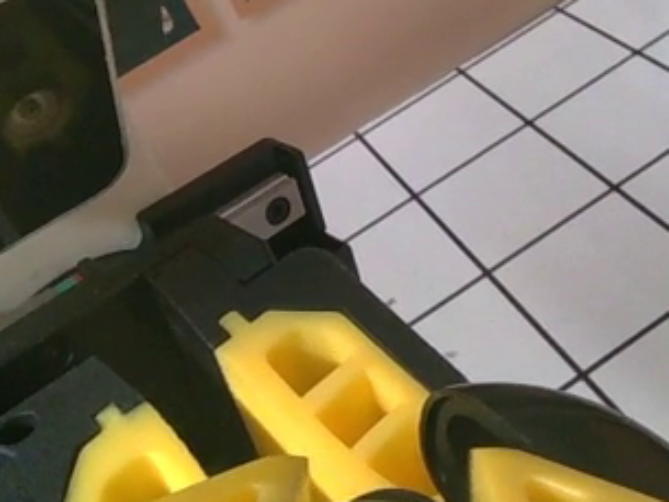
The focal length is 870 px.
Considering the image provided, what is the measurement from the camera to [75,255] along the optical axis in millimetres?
153

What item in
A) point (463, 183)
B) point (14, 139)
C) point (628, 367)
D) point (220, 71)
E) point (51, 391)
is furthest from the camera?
point (220, 71)

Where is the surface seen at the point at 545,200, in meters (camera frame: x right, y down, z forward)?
(0.139, -0.034, 0.564)

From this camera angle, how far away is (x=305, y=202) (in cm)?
17.7

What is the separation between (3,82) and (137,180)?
51mm

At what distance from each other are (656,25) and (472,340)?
12.10 inches

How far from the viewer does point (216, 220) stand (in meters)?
0.156

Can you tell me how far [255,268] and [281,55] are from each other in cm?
60.0

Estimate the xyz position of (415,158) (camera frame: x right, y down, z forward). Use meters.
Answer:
(0.062, -0.070, 0.648)

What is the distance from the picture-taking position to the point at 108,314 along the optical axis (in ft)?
0.481

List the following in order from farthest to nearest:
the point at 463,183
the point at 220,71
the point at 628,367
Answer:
the point at 220,71
the point at 463,183
the point at 628,367

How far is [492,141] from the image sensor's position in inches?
24.67

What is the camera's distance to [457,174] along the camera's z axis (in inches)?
24.33

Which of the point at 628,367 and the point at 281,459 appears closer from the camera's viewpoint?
the point at 281,459

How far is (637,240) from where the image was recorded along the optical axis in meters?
0.513

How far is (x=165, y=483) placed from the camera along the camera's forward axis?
122 mm

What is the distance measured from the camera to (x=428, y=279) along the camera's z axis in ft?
1.835

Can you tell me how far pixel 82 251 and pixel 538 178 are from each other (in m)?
0.467

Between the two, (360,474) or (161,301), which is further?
(161,301)

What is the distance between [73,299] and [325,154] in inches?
22.05

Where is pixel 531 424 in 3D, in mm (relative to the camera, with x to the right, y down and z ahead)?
(21, 18, 93)

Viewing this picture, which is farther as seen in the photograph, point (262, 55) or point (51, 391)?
point (262, 55)

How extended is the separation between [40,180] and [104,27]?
0.024m
